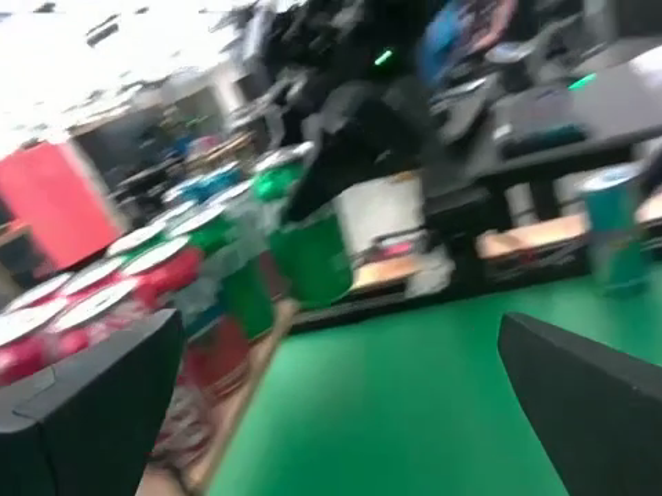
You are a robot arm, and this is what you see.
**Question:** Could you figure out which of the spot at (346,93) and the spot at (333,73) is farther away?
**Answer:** the spot at (333,73)

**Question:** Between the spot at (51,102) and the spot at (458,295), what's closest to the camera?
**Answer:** the spot at (458,295)

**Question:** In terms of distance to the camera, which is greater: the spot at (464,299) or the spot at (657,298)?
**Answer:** the spot at (464,299)

